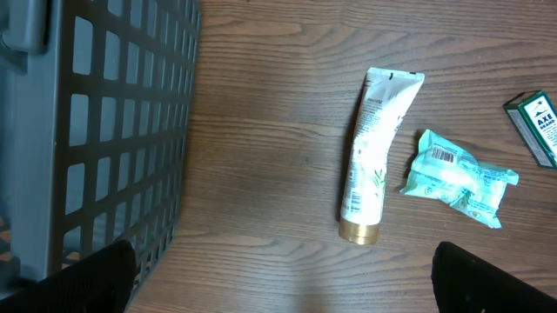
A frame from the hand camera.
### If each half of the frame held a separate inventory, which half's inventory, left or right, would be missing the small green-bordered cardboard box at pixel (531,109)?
left

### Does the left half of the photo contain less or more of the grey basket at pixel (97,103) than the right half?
more

